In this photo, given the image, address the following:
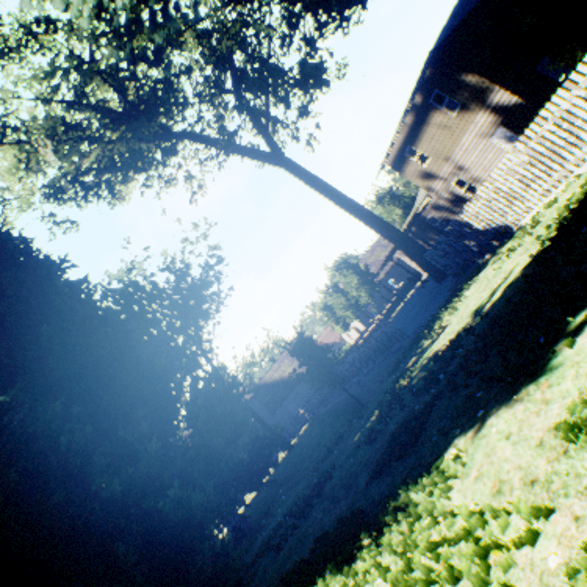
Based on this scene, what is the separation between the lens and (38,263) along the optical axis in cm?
2860

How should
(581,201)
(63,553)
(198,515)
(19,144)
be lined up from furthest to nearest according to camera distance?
1. (19,144)
2. (198,515)
3. (63,553)
4. (581,201)

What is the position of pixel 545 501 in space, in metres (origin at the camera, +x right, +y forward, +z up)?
(1.45, 3.18, -1.21)

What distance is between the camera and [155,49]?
1822cm

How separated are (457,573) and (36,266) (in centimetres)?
2992

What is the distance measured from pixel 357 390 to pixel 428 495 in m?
19.4

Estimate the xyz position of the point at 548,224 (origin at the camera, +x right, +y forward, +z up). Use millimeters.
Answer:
(4301, 9131, 1199)

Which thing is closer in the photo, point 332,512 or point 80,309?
point 332,512

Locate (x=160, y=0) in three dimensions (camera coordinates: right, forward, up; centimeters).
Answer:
(-417, 1483, 909)

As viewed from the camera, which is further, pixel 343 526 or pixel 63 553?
pixel 63 553

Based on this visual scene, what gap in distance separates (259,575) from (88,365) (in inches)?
649

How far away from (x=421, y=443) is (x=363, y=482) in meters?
1.75

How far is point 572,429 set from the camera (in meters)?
3.47

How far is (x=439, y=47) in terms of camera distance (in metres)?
25.7

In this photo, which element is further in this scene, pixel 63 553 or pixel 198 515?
pixel 198 515

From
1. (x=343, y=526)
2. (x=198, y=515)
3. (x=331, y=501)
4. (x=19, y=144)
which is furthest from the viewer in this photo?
(x=19, y=144)

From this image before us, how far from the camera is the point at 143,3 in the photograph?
58.2 feet

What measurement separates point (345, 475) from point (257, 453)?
695 inches

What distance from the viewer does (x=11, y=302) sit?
1009 inches

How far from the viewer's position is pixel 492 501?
377 cm

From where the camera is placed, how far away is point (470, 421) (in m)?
5.47

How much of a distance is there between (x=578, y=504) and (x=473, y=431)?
231cm

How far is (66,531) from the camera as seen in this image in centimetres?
1134
